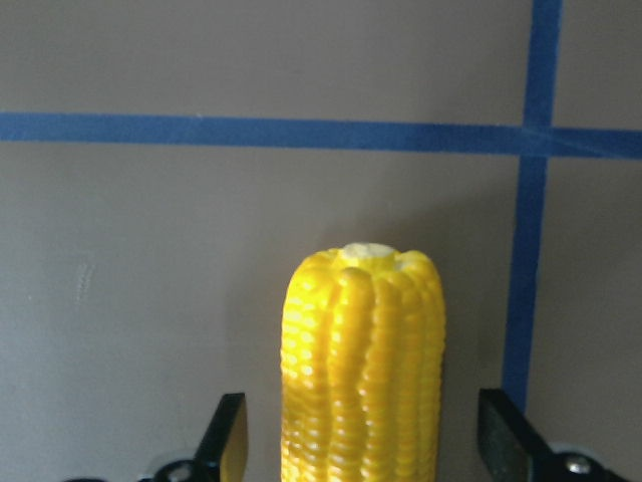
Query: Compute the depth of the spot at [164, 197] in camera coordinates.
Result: about 0.16 meters
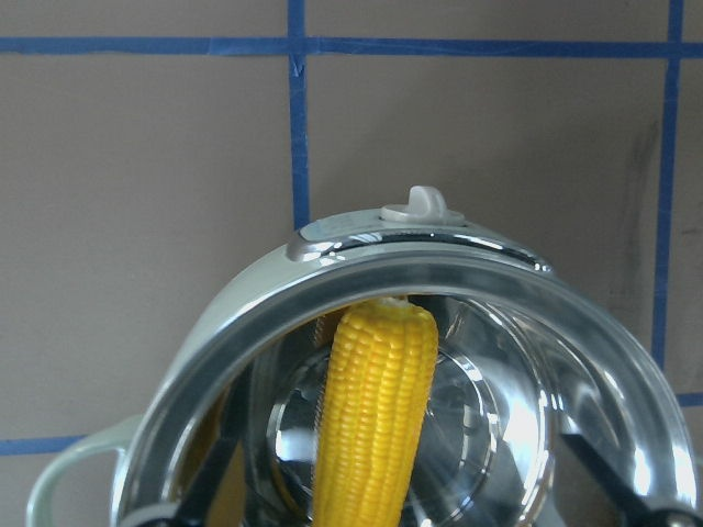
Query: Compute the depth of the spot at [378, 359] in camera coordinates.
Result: about 0.23 meters
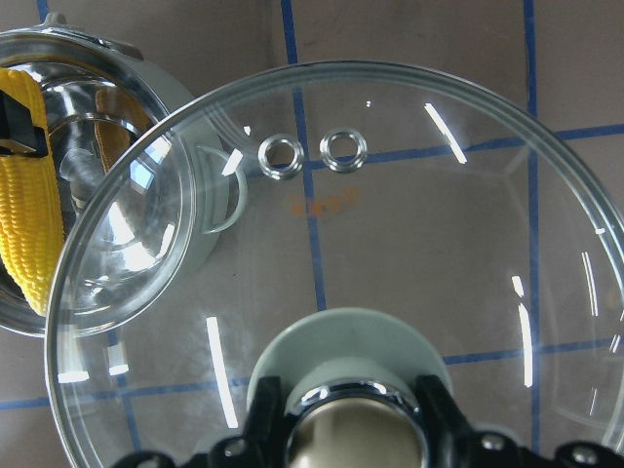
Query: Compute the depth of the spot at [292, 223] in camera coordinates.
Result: about 0.43 meters
